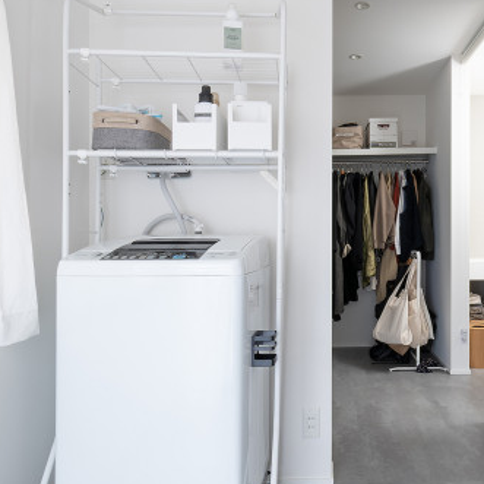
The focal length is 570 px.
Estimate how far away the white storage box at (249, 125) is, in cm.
201.2
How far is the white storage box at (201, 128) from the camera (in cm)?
192.7
